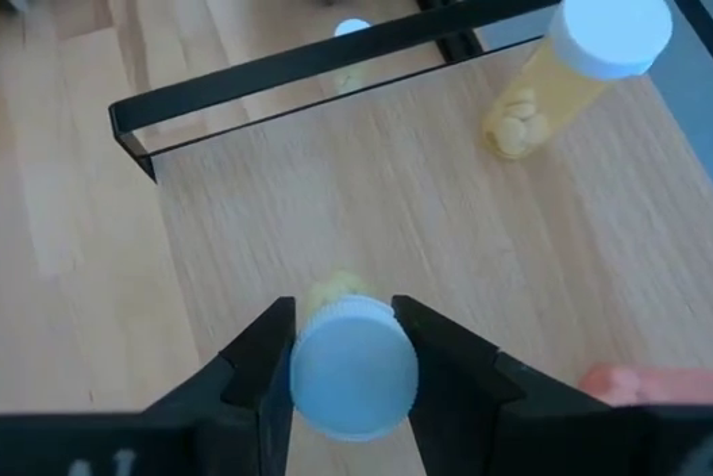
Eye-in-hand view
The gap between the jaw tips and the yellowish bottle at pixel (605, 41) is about 10cm.
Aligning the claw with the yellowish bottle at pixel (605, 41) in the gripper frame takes 7cm right and 7cm up.
